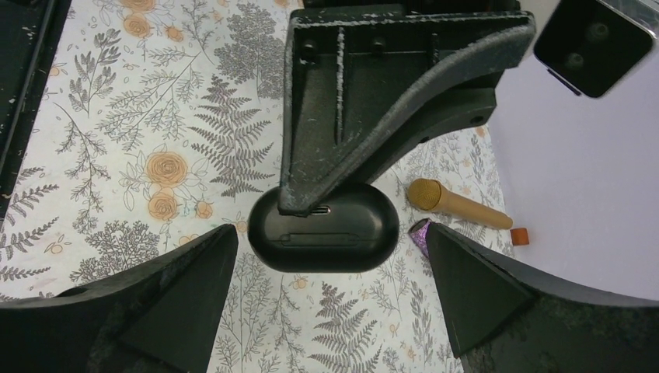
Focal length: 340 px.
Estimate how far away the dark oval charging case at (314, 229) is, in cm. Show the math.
Real size ≈ 6.5 cm
Endpoints: (248, 233), (398, 226)
Apparent size = √((398 - 248)² + (233 - 226)²) = 150 px
Distance from the camera = focal length · real size / apparent size = 340 · 6.5 / 150 = 14.7 cm
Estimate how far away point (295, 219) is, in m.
0.141
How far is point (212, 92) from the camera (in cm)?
40.4
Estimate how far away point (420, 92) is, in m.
0.133
